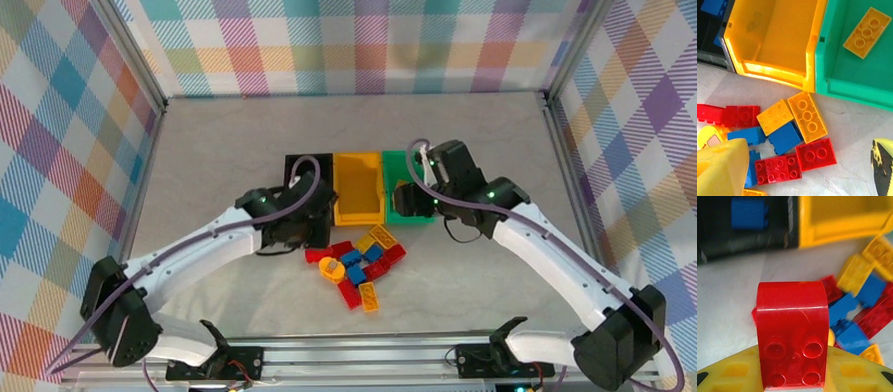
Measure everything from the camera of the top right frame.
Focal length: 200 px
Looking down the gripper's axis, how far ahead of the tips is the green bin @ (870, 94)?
about 0.131m

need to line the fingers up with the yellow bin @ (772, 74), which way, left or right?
left

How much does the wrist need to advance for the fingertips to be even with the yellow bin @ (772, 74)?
about 0.177m

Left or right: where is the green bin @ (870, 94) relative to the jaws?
right

